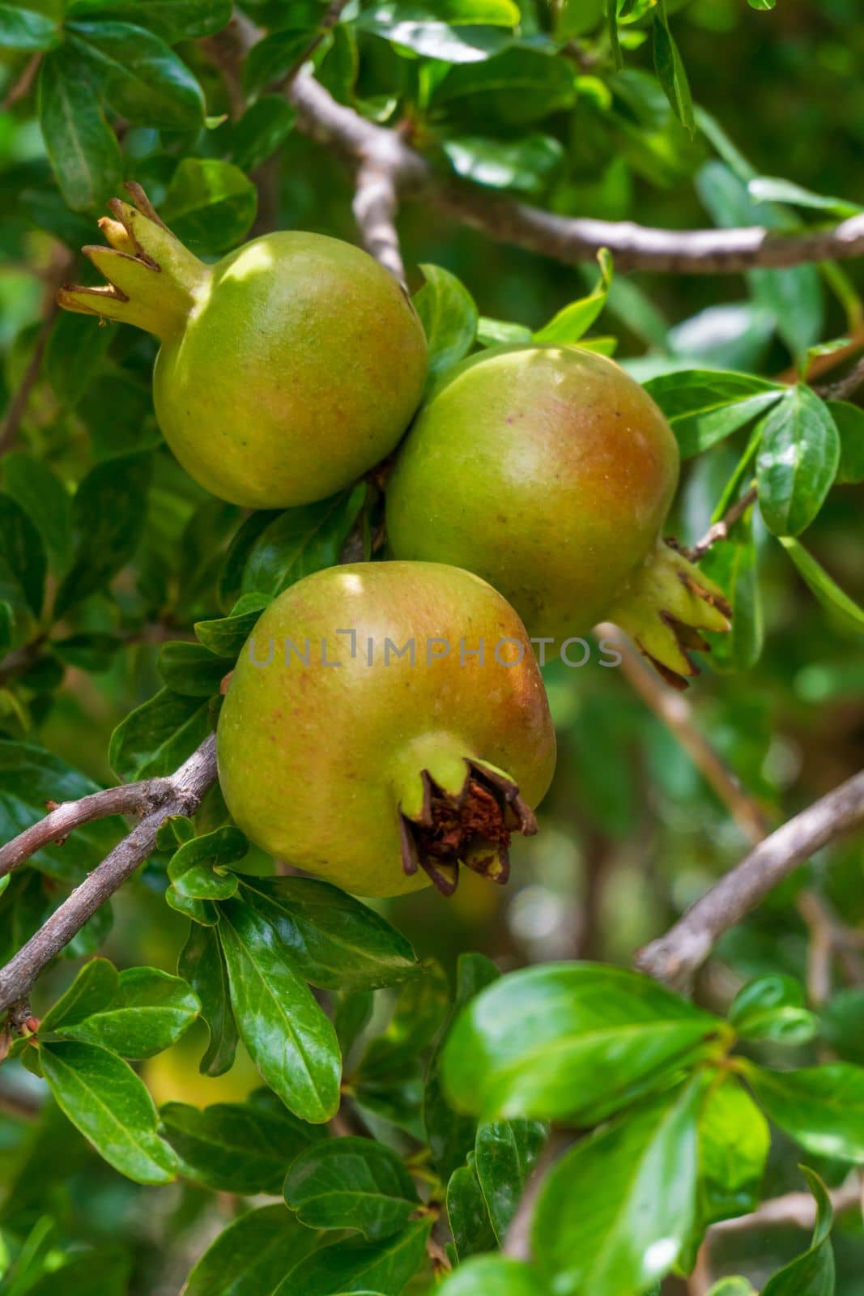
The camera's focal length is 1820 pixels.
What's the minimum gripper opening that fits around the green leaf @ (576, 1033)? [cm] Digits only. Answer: 2.9
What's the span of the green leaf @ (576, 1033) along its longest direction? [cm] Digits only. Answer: 4.9
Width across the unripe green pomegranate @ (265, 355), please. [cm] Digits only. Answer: 6.5
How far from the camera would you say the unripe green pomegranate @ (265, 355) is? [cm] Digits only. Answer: 41.8
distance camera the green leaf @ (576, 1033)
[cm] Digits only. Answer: 32.2
